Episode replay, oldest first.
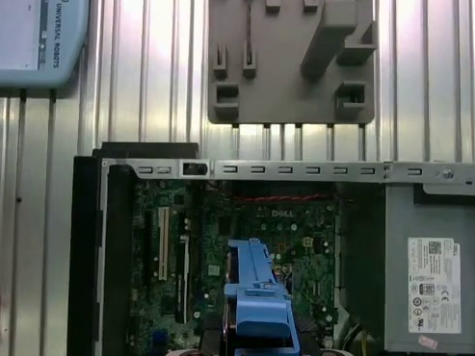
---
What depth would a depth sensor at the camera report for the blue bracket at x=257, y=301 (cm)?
13.5 cm
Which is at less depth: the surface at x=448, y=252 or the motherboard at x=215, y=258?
the surface at x=448, y=252
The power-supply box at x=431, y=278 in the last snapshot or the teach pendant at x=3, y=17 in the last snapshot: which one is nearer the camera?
the power-supply box
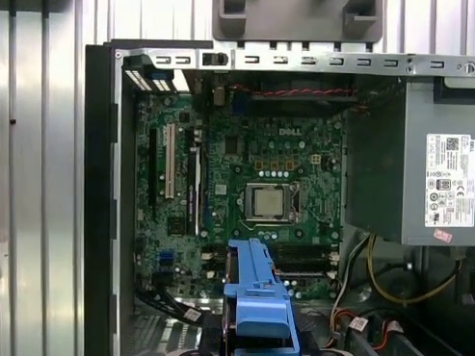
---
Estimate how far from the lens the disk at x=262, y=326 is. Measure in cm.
12.3 cm
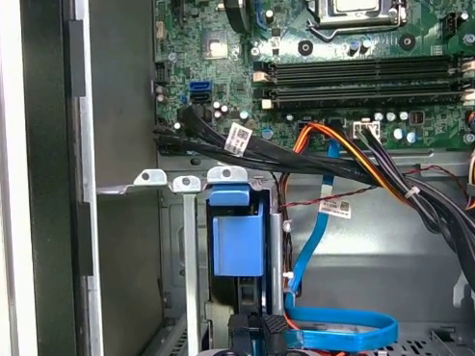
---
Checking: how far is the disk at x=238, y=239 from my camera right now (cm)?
16.5 cm
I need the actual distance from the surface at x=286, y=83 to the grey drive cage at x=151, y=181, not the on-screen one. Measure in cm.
16.4 cm
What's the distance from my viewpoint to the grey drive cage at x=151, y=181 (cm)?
16.7 cm
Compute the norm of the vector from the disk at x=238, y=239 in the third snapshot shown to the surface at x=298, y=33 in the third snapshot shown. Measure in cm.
19.8 cm
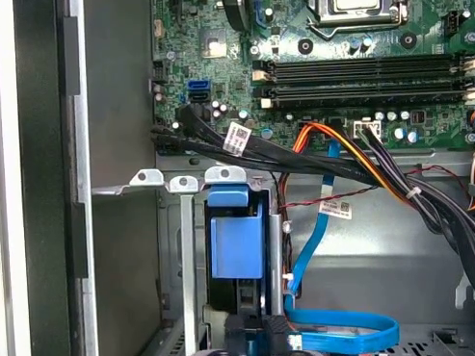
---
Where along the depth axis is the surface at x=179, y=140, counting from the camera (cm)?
25.5 cm
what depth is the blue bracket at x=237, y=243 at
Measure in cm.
16.1 cm
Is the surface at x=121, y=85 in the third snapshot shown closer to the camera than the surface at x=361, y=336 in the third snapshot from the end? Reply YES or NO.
YES
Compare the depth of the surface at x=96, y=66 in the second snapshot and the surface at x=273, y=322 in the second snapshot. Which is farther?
the surface at x=96, y=66 in the second snapshot
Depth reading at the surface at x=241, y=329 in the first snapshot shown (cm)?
12.6 cm
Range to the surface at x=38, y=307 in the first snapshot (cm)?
47.6 cm
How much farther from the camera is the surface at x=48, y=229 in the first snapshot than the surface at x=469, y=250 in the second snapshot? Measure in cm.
11.9 cm
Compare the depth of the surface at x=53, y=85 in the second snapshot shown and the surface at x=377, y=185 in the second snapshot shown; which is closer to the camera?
the surface at x=377, y=185 in the second snapshot shown
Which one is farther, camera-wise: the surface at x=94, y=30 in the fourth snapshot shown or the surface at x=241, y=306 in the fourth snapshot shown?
the surface at x=94, y=30 in the fourth snapshot shown
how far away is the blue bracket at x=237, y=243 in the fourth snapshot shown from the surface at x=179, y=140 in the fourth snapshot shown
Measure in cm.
11.5 cm
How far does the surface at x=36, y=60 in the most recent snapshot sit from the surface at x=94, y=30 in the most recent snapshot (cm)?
6.4 cm
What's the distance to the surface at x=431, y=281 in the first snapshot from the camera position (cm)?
31.3 cm
